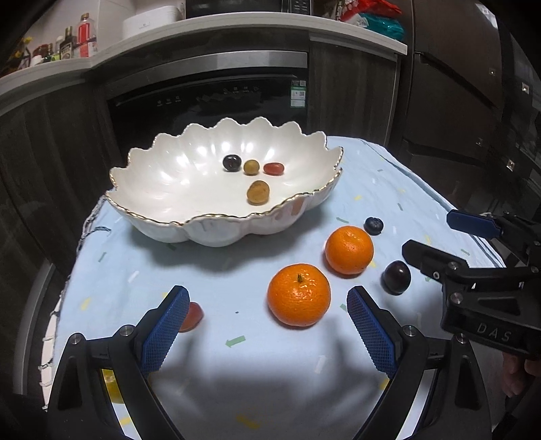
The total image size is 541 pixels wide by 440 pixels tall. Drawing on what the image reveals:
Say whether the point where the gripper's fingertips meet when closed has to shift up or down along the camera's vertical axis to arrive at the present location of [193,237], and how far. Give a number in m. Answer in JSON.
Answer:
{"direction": "up", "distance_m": 0.030}

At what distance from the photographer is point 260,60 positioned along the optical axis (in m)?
0.405

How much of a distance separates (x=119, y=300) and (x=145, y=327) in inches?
4.76

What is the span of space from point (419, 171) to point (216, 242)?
2.461 feet

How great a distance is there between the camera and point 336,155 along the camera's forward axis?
8.50 inches

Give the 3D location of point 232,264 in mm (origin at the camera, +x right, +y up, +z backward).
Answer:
(-32, -31, -185)

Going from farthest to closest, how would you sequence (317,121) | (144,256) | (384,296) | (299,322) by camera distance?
(317,121) > (144,256) > (384,296) > (299,322)

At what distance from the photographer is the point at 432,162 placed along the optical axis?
0.549 m

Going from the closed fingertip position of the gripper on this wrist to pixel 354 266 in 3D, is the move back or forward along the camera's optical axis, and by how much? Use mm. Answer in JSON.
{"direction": "forward", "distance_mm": 28}

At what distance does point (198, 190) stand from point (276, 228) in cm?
14.8

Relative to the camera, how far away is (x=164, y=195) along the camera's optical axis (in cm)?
25.5

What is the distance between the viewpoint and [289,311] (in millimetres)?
126

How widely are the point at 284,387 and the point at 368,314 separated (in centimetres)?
7.8

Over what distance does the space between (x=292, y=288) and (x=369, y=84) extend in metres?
0.669

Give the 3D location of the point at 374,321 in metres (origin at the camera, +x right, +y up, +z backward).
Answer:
(0.047, -0.039, -0.076)

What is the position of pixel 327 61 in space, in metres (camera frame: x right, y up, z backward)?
(0.168, 0.474, -0.419)

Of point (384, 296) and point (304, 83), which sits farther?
point (304, 83)

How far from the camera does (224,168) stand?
309 mm

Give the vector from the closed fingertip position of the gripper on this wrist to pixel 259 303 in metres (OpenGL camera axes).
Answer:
(-0.006, -0.023, -0.026)

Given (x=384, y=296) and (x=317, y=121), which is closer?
(x=384, y=296)

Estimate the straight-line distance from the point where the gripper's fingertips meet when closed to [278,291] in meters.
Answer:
0.010

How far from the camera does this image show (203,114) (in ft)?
1.603

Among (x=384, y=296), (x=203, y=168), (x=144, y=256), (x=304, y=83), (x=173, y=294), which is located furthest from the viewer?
(x=304, y=83)

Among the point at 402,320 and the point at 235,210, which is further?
the point at 235,210

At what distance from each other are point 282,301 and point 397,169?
1.129 feet

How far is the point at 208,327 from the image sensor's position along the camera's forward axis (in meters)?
0.141

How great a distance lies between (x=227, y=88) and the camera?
451mm
